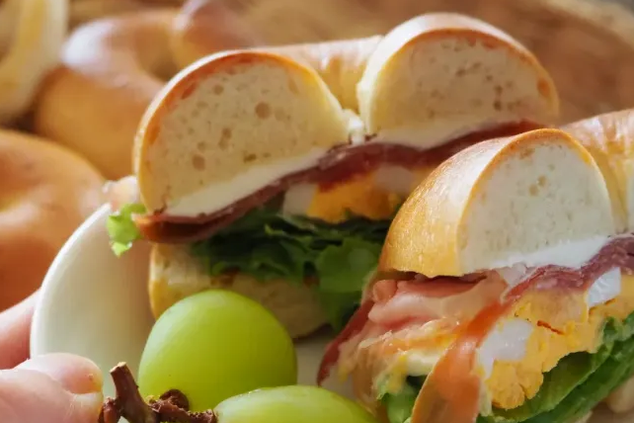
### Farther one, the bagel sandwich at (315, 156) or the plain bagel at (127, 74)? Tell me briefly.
The plain bagel.

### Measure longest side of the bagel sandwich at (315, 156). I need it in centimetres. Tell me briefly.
About 11cm.

